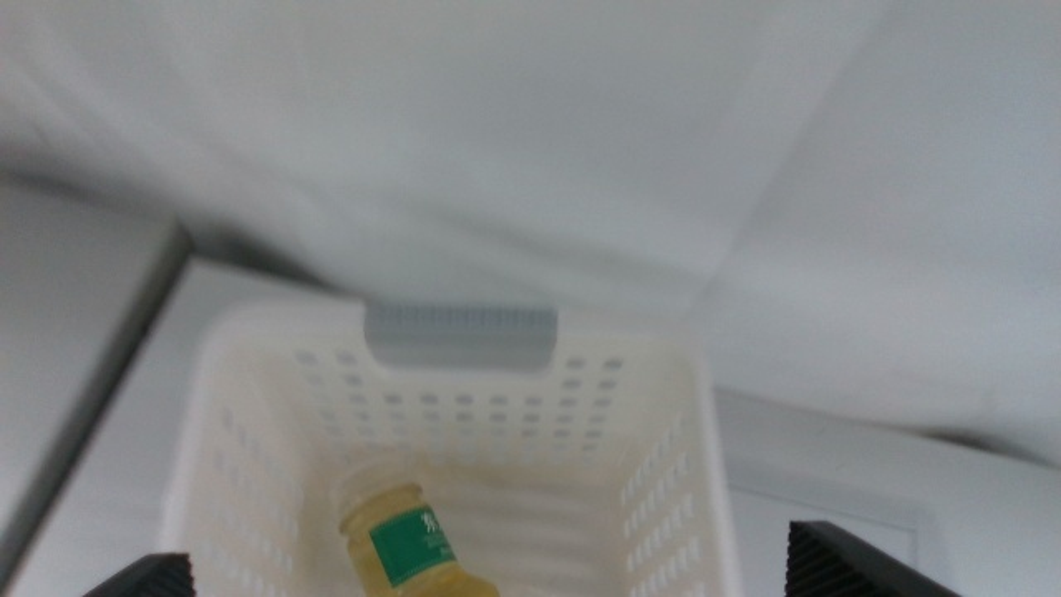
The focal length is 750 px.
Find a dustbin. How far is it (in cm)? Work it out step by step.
Position in the image: (456, 334)
Edge pixels: (179, 448), (718, 448)
Size in the image = 718 - 179 = 539 px
Actual size ≈ 19.5 cm
Depth = focal length * actual size / size in the image = 750 * 19.5 / 539 = 27.1 cm
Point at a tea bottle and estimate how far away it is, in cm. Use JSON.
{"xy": [406, 539], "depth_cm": 32.6}
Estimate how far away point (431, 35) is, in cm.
23.1
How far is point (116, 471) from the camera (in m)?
0.383
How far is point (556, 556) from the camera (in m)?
0.376
